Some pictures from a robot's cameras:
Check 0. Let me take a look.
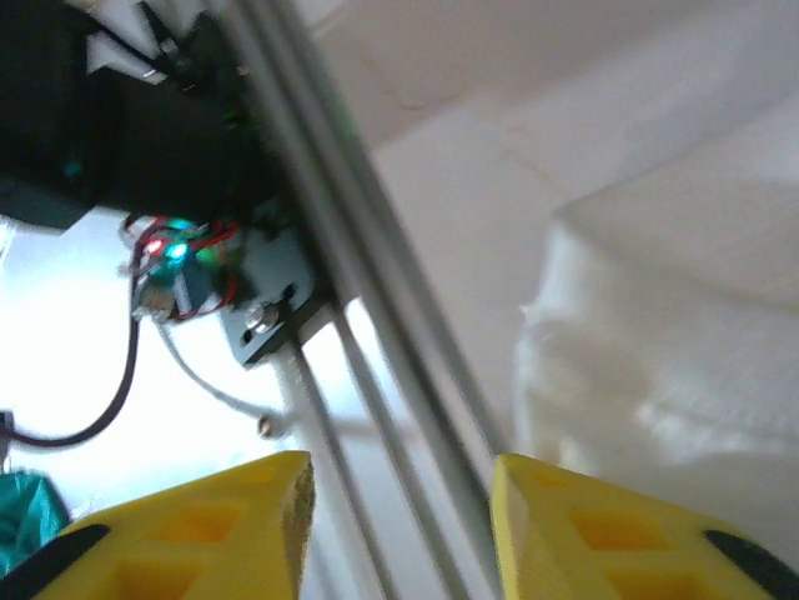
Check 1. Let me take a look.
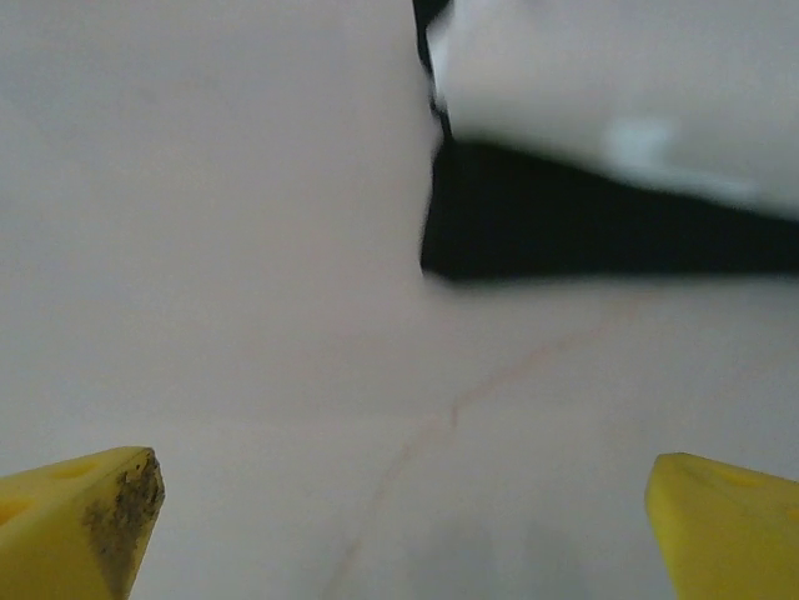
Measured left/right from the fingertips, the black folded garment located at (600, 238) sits 7.3 cm to the right.
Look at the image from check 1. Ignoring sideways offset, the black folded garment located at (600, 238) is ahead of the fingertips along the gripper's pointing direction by 10.4 cm.
